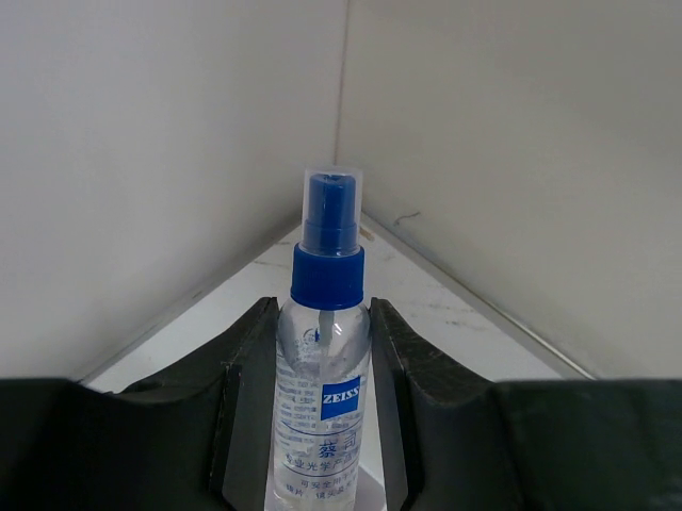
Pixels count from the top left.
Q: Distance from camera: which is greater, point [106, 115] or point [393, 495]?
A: Point [106, 115], it's more distant.
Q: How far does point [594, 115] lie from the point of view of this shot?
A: 29.1 centimetres from the camera.
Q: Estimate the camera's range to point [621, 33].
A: The depth is 25.3 centimetres.
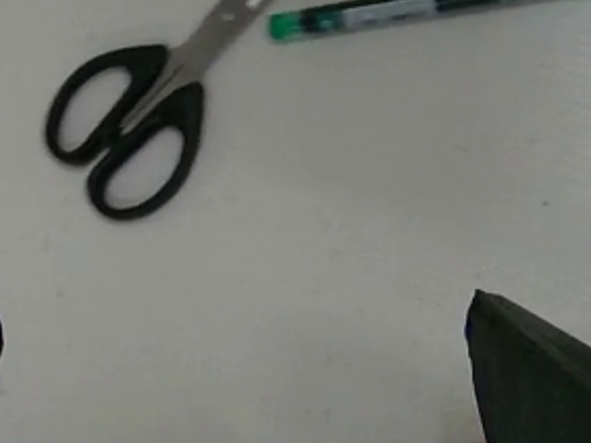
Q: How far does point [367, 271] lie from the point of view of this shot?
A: 28.2 centimetres from the camera.
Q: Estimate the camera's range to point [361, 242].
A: The depth is 28.3 centimetres.
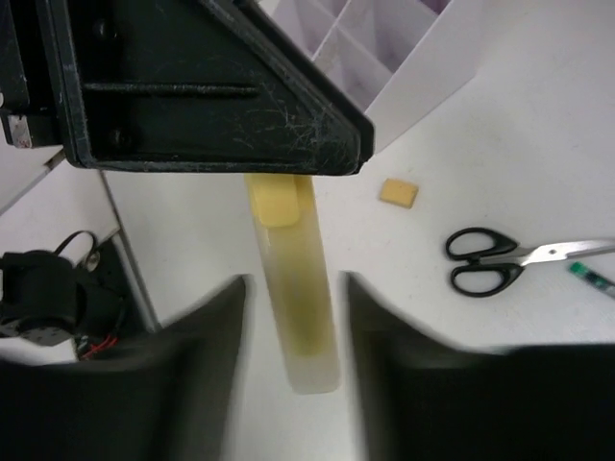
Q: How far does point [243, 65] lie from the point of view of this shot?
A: 10.8 centimetres from the camera.
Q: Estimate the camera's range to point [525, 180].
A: The depth is 34.9 centimetres.
